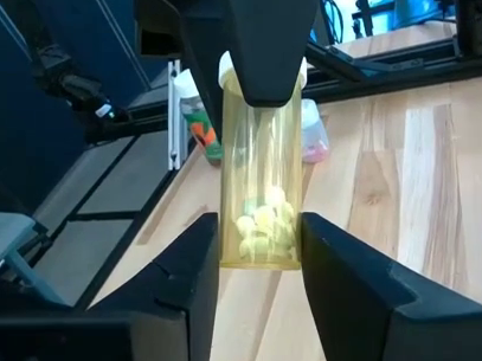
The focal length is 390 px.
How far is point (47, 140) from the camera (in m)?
2.559
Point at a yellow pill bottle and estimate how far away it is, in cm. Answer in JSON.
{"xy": [262, 171], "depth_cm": 9.7}
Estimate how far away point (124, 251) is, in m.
0.416
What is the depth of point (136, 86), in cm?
335.9
